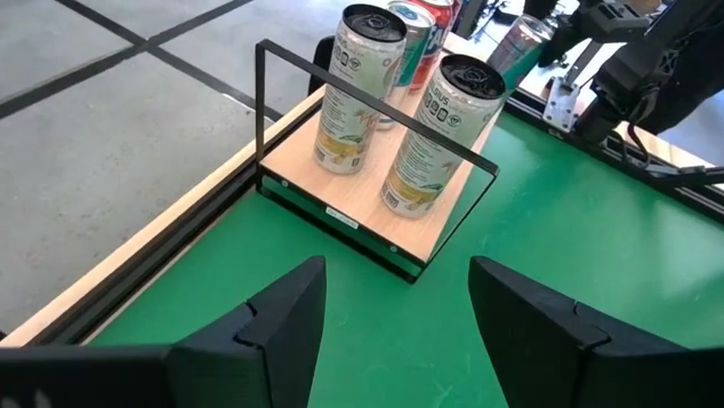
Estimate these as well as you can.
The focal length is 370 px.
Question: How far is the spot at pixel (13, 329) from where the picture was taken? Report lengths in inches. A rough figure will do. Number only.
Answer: 42

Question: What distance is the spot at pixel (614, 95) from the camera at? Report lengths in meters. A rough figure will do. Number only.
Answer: 0.57

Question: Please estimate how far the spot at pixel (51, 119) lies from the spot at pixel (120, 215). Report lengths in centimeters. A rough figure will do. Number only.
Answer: 62

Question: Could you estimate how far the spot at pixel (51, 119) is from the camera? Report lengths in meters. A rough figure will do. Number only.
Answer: 1.57

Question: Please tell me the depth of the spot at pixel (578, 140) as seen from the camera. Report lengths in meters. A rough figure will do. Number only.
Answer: 0.64

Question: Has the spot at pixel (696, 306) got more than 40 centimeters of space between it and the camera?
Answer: Yes.

